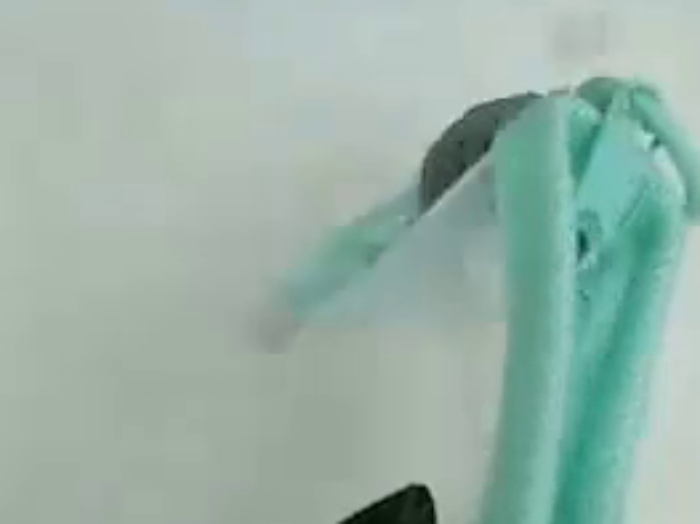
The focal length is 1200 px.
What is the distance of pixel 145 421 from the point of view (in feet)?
0.919

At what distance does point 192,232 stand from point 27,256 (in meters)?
0.042

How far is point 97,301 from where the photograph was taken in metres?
0.296

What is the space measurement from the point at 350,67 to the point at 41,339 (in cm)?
9.7

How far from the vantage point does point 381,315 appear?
0.273 m

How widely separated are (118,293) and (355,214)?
0.059 metres

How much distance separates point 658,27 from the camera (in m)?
0.280

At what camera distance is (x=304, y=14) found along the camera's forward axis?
12.19 inches

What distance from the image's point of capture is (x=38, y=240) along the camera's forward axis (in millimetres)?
307

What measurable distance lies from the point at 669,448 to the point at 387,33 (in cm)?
12.5

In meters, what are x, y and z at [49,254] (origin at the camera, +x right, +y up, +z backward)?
(-0.071, 0.001, -0.304)

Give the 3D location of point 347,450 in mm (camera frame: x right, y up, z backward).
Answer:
(-1, -41, -264)

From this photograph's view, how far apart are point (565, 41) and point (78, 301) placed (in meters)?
0.131

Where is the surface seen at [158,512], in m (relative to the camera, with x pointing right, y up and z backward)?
(-0.042, -0.055, -0.271)

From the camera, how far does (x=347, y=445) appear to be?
264 mm

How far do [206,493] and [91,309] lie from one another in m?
0.055

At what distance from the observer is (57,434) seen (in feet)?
0.936

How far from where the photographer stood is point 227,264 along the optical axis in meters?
0.289
